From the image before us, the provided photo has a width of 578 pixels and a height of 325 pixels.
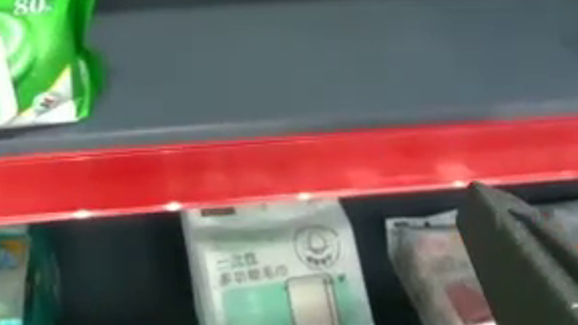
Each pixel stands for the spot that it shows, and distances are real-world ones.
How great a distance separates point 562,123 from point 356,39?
135mm

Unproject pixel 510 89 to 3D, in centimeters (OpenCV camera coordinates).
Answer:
(13.1, -4.3, 44.1)

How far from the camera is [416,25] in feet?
1.587

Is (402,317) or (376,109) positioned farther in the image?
(402,317)

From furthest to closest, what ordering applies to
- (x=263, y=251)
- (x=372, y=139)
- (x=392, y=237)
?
(x=392, y=237) > (x=263, y=251) > (x=372, y=139)

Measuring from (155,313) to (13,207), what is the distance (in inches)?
17.17

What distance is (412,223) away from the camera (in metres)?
0.884

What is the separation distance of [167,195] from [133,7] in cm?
16.6

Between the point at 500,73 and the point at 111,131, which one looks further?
the point at 500,73

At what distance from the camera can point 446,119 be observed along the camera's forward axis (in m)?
0.414

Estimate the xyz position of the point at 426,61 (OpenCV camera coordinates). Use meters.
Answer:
(0.084, -0.063, 0.453)

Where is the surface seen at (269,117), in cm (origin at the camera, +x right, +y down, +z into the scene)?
(-1.3, -2.5, 39.0)

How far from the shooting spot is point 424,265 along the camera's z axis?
0.817 m

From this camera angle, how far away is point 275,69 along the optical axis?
0.428 m

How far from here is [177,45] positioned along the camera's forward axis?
0.437 metres

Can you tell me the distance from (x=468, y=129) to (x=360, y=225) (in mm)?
477

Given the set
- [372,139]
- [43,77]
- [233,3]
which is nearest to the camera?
[43,77]

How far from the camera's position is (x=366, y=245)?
86.5cm

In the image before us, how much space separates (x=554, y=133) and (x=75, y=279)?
1.783 ft

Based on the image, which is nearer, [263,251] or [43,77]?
[43,77]

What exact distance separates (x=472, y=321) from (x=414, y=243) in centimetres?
12.2

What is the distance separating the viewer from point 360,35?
468mm

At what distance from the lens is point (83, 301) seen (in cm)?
74.4
